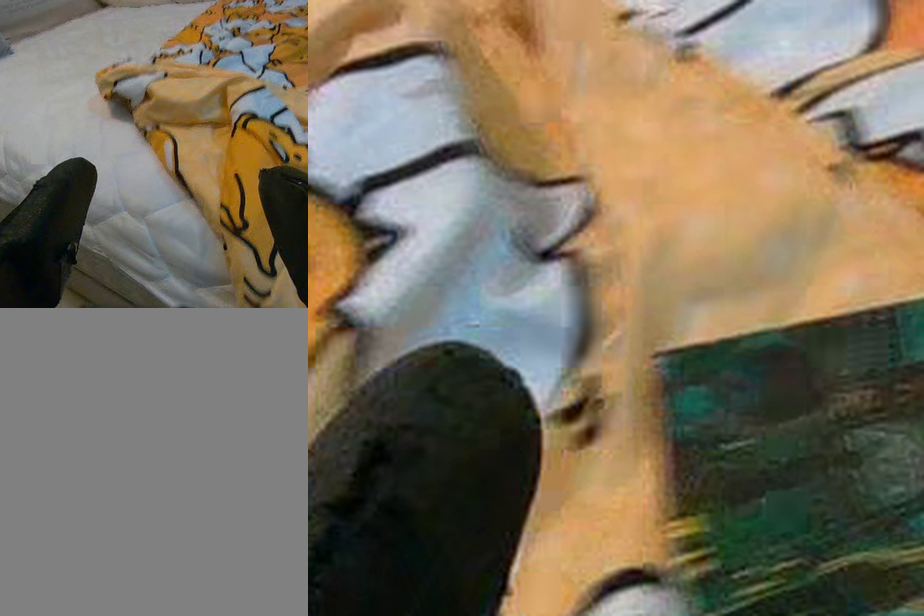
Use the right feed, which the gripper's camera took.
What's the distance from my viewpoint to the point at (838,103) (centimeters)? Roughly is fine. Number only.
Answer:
38
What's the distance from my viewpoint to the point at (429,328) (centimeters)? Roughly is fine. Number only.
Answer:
30
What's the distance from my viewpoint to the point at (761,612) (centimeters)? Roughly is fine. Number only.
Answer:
20
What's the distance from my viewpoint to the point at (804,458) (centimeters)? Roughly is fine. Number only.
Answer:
23
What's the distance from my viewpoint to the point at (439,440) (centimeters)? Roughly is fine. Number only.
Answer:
9
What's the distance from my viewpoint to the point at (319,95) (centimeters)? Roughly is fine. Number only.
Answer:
35
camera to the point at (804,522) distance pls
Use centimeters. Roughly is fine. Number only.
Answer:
22
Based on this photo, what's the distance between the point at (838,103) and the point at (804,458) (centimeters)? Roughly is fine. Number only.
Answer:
18
